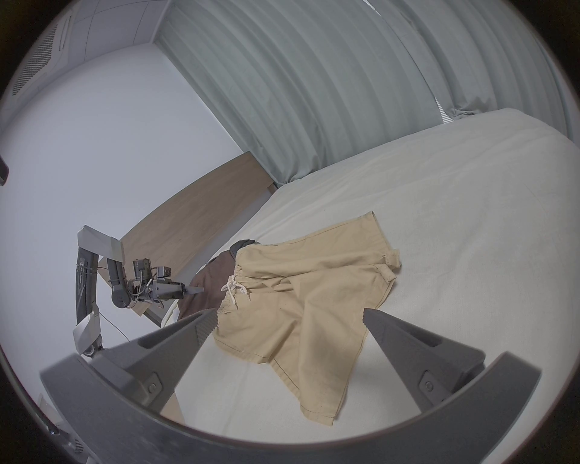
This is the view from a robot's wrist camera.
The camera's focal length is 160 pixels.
### Less than 80 in between the lens and the spot at (369, 137)?
Yes

### Less than 10 in between the lens and the spot at (288, 294)?
No

### Less than 20 in between the lens and the spot at (209, 207)?
No

### Less than 100 in between the lens and the spot at (249, 150)?
Yes

### Less than 70 in between the lens and the spot at (174, 131)?
Yes

### Less than 60 in between the lens and the spot at (305, 133)?
Yes

### how far away is the spot at (191, 162) from the camera in this shot
[inches] Number only.
41.4

### Quick check: how far is the spot at (209, 207) from the spot at (305, 133), in inches? Number only.
34.9

